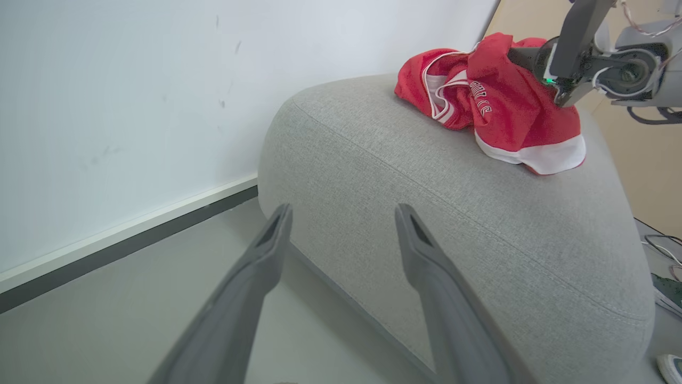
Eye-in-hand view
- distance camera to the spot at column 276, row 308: 47 centimeters
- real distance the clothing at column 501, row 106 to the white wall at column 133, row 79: 46 centimeters
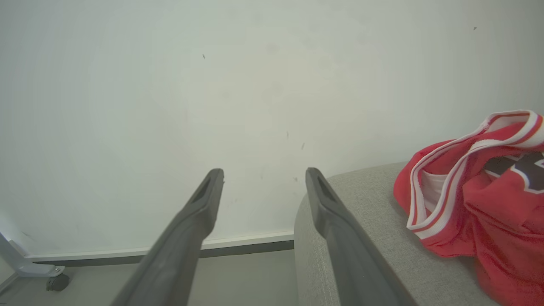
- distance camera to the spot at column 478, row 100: 43 centimeters
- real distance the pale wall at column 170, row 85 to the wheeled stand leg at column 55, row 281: 81 centimeters
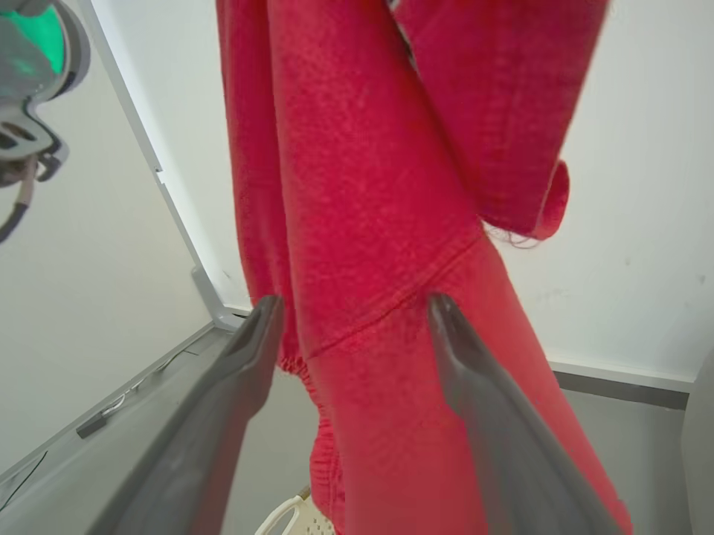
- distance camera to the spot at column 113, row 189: 82 centimeters
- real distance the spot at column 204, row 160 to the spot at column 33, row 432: 69 centimeters
